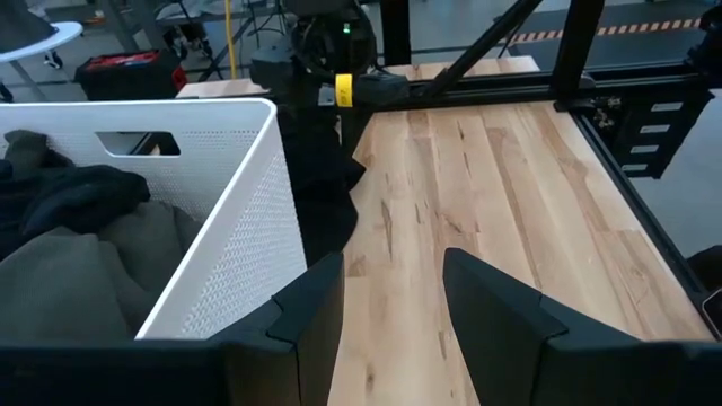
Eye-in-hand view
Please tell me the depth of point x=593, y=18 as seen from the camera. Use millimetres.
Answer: Approx. 527 mm.
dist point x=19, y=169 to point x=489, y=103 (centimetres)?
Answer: Approx. 64 cm.
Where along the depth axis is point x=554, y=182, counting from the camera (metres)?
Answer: Approx. 0.50 m.
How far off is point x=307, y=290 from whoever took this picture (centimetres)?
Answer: Approx. 8 cm.
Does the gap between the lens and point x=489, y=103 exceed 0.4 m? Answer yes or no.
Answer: Yes.
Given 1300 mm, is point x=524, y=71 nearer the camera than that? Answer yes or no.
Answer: Yes.
